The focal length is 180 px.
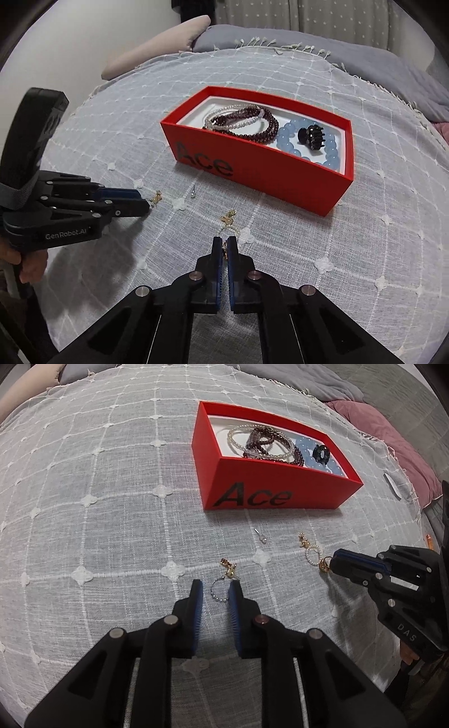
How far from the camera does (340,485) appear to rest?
146 millimetres

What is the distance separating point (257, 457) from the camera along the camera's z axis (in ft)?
0.43

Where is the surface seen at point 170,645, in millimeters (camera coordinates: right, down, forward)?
(-23, 43, 66)

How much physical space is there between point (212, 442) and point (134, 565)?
0.334 ft

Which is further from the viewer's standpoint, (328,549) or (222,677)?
(328,549)

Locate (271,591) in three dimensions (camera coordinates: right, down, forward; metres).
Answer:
(0.038, 0.037, 0.136)

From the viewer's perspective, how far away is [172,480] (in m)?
0.15

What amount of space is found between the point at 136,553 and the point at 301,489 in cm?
14.7

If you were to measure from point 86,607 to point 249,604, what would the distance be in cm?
11.1

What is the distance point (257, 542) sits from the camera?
0.490 ft

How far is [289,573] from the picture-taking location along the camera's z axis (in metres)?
0.15

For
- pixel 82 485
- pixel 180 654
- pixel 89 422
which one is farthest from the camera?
pixel 89 422

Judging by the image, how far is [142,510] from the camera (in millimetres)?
133

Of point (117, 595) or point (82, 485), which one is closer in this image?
point (117, 595)

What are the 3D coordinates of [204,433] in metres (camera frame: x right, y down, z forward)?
(-0.015, -0.090, 0.121)

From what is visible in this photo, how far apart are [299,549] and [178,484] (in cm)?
12.7

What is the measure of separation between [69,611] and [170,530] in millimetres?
105

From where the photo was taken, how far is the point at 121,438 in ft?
0.52

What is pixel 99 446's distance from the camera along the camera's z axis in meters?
0.14

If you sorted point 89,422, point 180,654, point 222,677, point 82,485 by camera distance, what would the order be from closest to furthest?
point 180,654, point 222,677, point 82,485, point 89,422

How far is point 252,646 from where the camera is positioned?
0.222 feet

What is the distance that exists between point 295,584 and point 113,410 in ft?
1.13
